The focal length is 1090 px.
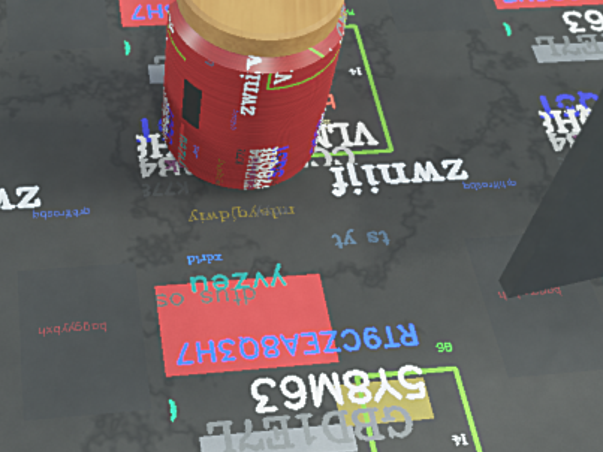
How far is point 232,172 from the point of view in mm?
566

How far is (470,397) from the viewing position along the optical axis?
53.2 cm

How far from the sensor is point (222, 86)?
0.515 meters

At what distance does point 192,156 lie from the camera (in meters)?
0.567

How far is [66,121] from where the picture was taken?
594 mm

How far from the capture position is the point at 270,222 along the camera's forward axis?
574 millimetres

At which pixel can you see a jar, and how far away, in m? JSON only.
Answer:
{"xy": [250, 53], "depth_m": 0.499}

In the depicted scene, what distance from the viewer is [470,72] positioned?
2.156 ft
